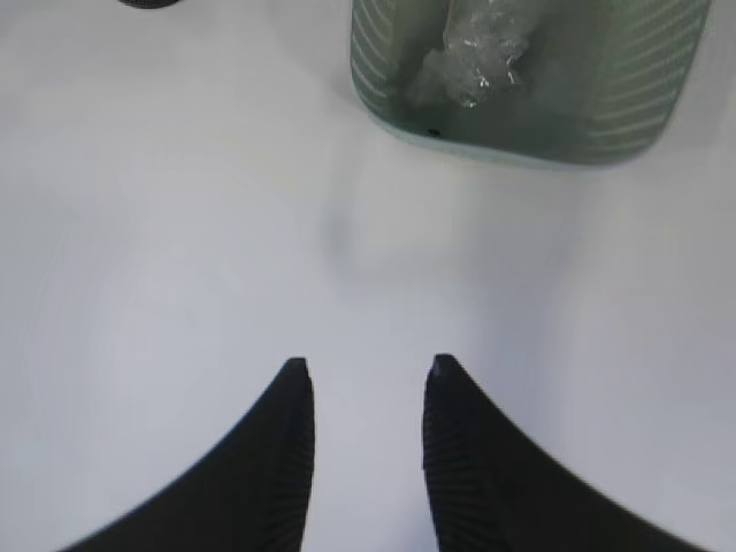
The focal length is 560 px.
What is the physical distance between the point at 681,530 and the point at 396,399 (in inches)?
7.38

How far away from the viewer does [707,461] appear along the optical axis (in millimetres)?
340

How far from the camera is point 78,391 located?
371mm

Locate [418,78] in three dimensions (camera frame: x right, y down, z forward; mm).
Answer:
(29, -108, 347)

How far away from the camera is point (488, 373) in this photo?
35.0 cm

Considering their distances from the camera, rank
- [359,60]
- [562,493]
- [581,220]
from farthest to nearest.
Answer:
[581,220]
[359,60]
[562,493]

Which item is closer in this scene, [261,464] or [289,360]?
[261,464]

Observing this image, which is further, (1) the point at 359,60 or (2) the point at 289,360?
(2) the point at 289,360

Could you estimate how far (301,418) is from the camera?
3.88 inches

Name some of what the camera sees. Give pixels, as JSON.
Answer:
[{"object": "crumpled clear plastic sheet", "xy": [478, 58]}]

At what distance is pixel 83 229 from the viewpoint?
369 millimetres

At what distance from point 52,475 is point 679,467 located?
39.6 cm

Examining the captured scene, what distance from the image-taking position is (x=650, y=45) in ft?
1.04

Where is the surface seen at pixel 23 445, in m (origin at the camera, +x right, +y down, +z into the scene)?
(-0.229, 0.127, 0.375)

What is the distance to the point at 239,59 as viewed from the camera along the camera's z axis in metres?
0.36

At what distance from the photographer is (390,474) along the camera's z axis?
35.6 cm

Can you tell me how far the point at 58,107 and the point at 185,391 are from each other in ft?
0.66

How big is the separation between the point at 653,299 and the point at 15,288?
15.90 inches
